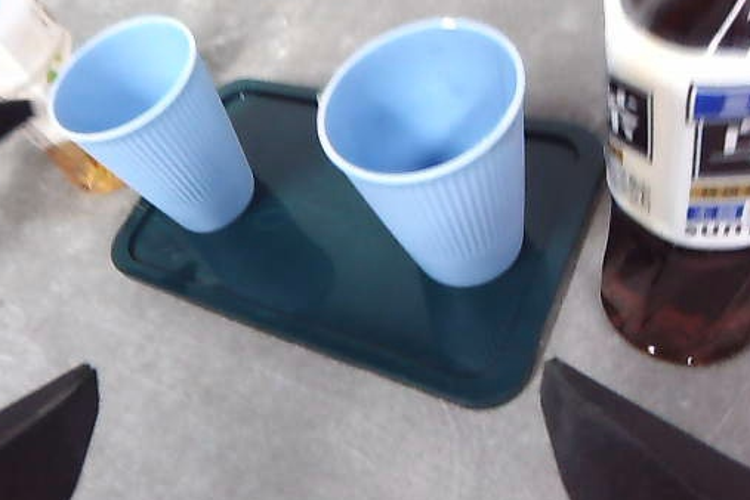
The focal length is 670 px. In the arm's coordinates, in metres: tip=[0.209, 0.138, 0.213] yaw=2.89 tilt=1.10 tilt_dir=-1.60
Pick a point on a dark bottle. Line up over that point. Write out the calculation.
Dark bottle: at (693, 151)
Going straight down, the gripper lands: below the image
Error right in the image ≈ 0.083 m
Error up in the image ≈ 0.069 m
Image right, in the arm's axes = (cos(yaw), sin(yaw)) = (cos(2.89), sin(2.89)) = (-0.969, 0.249)
Image up, in the arm's axes = (-sin(yaw), cos(yaw)) = (-0.249, -0.969)
Move = error right * image right + error up * image up = 0.083 * (-0.969, 0.249) + 0.069 * (-0.249, -0.969) = (-0.098, -0.046) m
New position = tip + move = (0.209, 0.138) + (-0.098, -0.046) = (0.111, 0.092) m
Distance to move = sqrt((-0.098)^2 + (-0.046)^2) = 0.108 m
Already lined up (within 0.02 m)? 0.108 >= 0.02, so no
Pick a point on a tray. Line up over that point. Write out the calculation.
Tray: at (278, 269)
Going straight down, the gripper lands: below the image
Error right in the image ≈ -0.100 m
Error up in the image ≈ 0.162 m
Image right, in the arm's axes = (cos(yaw), sin(yaw)) = (cos(2.89), sin(2.89)) = (-0.969, 0.249)
Image up, in the arm's axes = (-sin(yaw), cos(yaw)) = (-0.249, -0.969)
Move = error right * image right + error up * image up = -0.100 * (-0.969, 0.249) + 0.162 * (-0.249, -0.969) = (0.057, -0.182) m
New position = tip + move = (0.209, 0.138) + (0.057, -0.182) = (0.266, -0.044) m
Distance to move = sqrt(0.057^2 + (-0.182)^2) = 0.191 m
Already lined up (within 0.02 m)? 0.191 >= 0.02, so no
